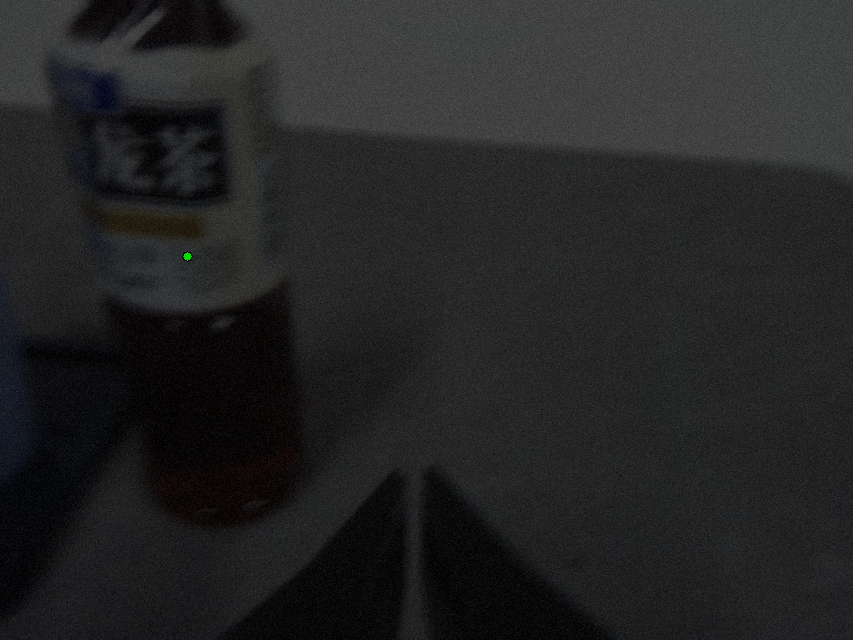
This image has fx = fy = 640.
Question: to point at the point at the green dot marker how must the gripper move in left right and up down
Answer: Go 6.1cm left and 3.0cm up.

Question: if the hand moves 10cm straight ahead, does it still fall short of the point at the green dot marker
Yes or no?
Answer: No.

